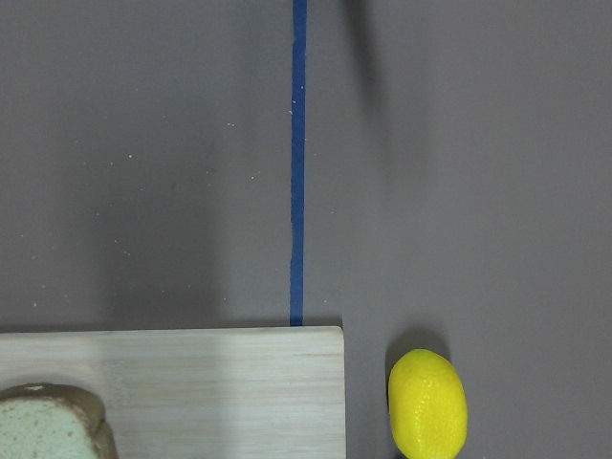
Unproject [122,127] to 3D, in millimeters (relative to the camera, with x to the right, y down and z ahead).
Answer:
(-136, -74, 327)

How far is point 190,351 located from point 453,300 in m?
0.204

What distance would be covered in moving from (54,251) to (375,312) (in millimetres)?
249

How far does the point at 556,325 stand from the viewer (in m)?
0.347

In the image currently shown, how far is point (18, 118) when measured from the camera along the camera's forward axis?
325mm

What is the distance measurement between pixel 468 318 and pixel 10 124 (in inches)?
14.78

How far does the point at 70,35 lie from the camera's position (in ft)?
1.049

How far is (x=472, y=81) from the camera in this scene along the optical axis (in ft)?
1.078

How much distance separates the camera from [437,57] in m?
0.326

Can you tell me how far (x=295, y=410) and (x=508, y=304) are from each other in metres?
0.184

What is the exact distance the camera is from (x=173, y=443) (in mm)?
335

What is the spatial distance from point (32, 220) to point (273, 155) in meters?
0.188

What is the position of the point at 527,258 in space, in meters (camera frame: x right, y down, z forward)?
(0.170, 0.024, 0.342)

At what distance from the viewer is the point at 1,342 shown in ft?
1.066

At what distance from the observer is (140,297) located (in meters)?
0.339

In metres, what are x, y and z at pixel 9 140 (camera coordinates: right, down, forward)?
(-0.221, -0.065, 0.326)

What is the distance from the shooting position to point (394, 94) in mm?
328

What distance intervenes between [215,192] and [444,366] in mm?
210
